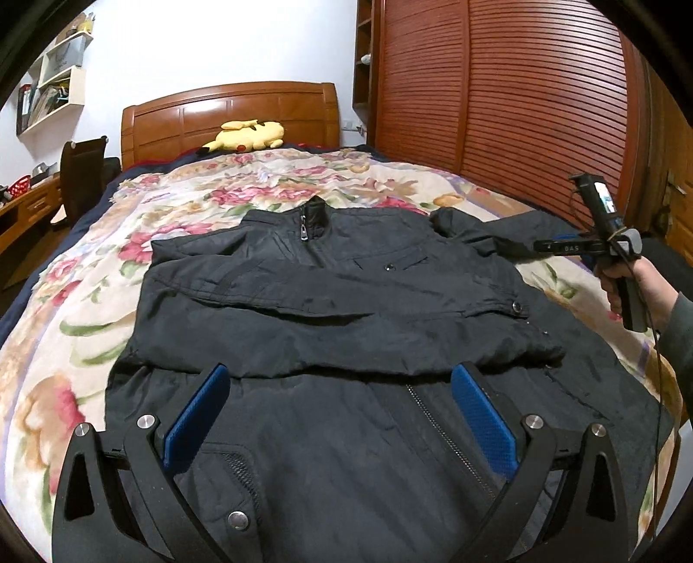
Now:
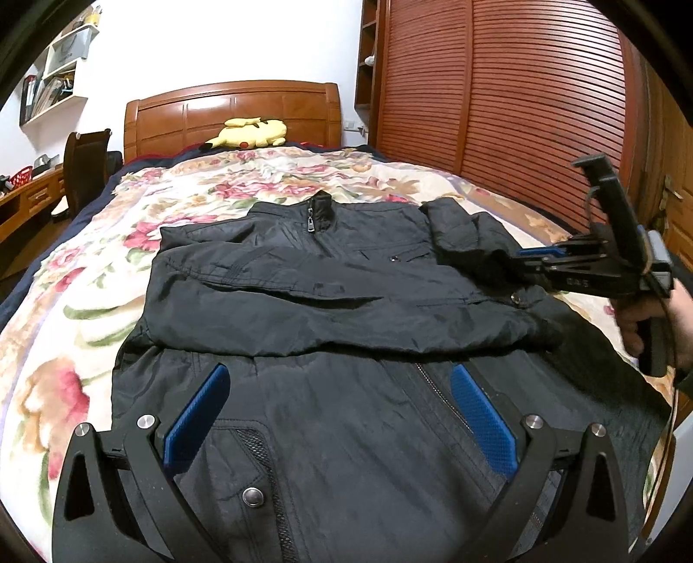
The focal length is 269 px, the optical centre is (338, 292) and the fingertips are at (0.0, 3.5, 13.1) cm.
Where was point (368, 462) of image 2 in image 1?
[350, 487]
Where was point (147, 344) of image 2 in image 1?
[137, 364]
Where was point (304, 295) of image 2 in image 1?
[292, 312]
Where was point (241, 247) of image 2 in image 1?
[230, 259]
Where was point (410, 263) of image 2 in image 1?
[405, 271]
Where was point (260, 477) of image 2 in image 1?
[245, 501]
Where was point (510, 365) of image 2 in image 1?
[506, 384]
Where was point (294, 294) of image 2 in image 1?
[282, 311]
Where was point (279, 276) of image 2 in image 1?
[267, 291]
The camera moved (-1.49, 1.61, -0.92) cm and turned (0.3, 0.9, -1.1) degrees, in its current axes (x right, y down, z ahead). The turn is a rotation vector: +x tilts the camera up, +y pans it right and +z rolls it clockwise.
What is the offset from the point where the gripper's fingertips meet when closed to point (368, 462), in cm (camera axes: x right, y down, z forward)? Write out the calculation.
In image 1: (350, 487)
Lens distortion: too large to triangulate
Estimated depth ≈ 13.9 cm
Right of the camera ≈ 1.8 cm
Down from the camera ≈ 10.3 cm
Offset = (right, down, depth) − fingertips = (1.8, 10.3, 13.9) − (0.0, 3.5, 13.1) = (1.8, 6.8, 0.8) cm
Is that point where the fingertips would close? no
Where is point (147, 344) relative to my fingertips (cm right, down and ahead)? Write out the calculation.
In image 1: (137, 364)
Lens distortion: too large to triangulate
Estimated depth ≈ 19.5 cm
Right of the camera ≈ -17.3 cm
Down from the camera ≈ 4.7 cm
Offset = (right, down, depth) − fingertips = (-17.3, 4.7, 19.5) − (0.0, 3.5, 13.1) = (-17.3, 1.2, 6.4) cm
Is that point where the fingertips would close? no
